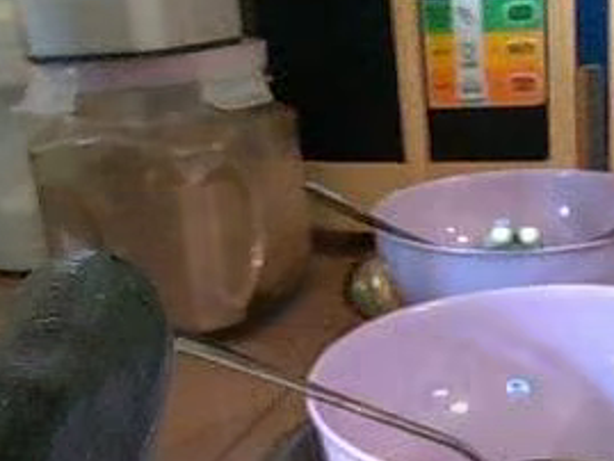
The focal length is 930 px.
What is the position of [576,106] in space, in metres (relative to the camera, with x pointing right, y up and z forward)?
(0.145, 0.067, 0.488)

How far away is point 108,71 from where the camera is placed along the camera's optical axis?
0.45 m

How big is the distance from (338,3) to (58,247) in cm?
20.4

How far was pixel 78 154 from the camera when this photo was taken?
18.14 inches

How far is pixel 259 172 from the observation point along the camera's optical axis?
0.47 meters

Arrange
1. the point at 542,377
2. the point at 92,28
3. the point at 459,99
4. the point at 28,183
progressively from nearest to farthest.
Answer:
the point at 542,377 < the point at 92,28 < the point at 459,99 < the point at 28,183

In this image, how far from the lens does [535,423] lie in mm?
297

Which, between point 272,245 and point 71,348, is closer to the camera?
point 71,348

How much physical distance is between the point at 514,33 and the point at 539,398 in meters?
0.25

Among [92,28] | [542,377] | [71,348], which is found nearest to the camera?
[71,348]

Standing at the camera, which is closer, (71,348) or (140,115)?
(71,348)

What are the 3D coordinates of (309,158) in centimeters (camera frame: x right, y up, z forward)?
(0.3, 4.3, 56.4)

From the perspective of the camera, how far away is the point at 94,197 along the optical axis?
466mm

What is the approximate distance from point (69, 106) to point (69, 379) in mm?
394

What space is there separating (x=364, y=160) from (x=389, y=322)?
24.6 cm

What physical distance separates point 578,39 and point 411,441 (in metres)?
0.29

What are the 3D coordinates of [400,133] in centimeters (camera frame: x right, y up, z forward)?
(5.5, 5.5, 53.4)

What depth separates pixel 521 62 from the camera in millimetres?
494

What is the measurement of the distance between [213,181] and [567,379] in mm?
208

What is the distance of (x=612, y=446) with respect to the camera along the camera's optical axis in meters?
0.29

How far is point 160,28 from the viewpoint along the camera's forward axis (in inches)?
17.22

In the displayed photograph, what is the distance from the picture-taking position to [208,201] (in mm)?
452

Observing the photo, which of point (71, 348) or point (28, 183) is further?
point (28, 183)
